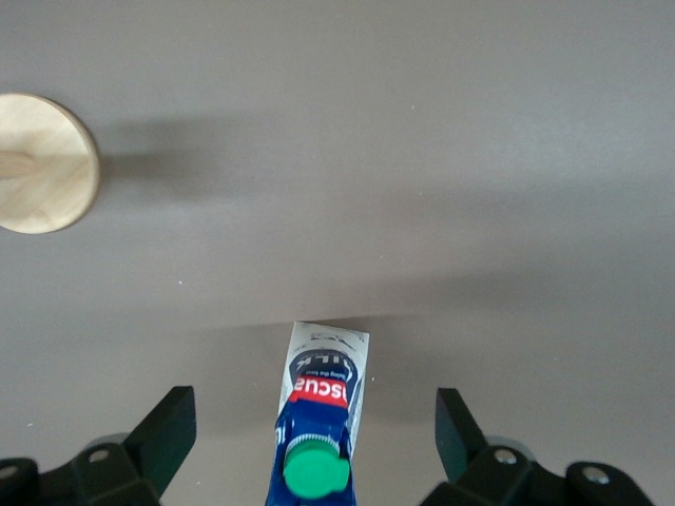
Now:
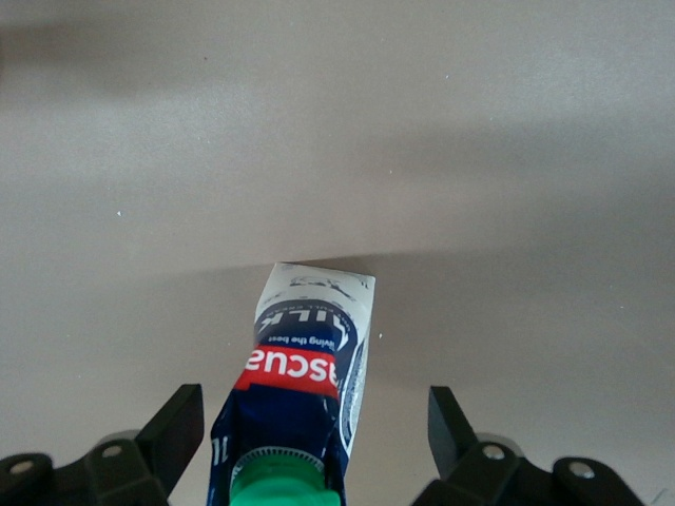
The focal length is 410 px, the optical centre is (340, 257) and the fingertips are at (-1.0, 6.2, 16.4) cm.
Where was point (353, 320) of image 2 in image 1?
[355, 364]
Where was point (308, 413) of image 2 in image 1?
[330, 416]
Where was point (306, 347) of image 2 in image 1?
[328, 377]
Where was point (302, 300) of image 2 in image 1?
[321, 350]
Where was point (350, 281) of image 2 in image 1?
[351, 337]
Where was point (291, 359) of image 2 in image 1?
[320, 385]
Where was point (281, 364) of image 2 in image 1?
[314, 387]
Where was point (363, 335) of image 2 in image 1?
[361, 375]
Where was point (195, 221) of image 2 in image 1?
[236, 289]
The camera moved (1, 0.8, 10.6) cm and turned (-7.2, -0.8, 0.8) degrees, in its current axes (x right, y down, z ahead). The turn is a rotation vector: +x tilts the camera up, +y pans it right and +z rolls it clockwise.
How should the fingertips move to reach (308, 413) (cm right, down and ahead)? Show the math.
In image 1: (330, 416)
Lens distortion: small
With the camera's turn undone = (330, 416) rotated by (7.2, 0.8, -0.8) degrees = (338, 359)
Shift in y = 359 - 413 = -54 px
Pixels from centre = 359 - 257 = 102 px
Depth = (focal length * move down - pixels from centre * move ahead) / shift = (410 * 0.8 - 102 * 10.6) / (-54) = (328 - 1081.2) / (-54) = -753.2 / (-54) = 13.9 cm
Right of the camera = (x - centre x) * depth / focal length = (308 - 340) * 13.9 / 410 = -1.1 cm
Down from the camera = (y - centre y) * depth / focal length = (413 - 257) * 13.9 / 410 = 5.3 cm
Offset = (right, down, depth) - fingertips = (-1.1, 5.3, 13.9) - (-1.0, 6.2, 16.4) = (-0.1, -0.9, -2.5) cm
If I closed now, would that point be between the fingertips? maybe
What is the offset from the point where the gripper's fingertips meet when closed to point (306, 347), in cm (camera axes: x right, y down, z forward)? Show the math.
In image 1: (328, 377)
Lens distortion: small
With the camera's turn undone = (328, 377) rotated by (7.2, 0.8, -0.8) degrees = (335, 323)
Shift in x = 335 - 306 = 29 px
Pixels from centre = 335 - 340 = -5 px
Depth = (focal length * move right - pixels from centre * move ahead) / shift = (410 * 1 - (-5) * 10.6) / 29 = (410 - (-53)) / 29 = 463 / 29 = 16.0 cm
Right of the camera = (x - centre x) * depth / focal length = (306 - 340) * 16.0 / 410 = -1.3 cm
Down from the camera = (y - centre y) * depth / focal length = (347 - 257) * 16.0 / 410 = 3.5 cm
Offset = (right, down, depth) - fingertips = (-1.3, 3.5, 16.0) - (-1.0, 6.2, 16.4) = (-0.3, -2.7, -0.4) cm
If I closed now, would that point be between the fingertips? no
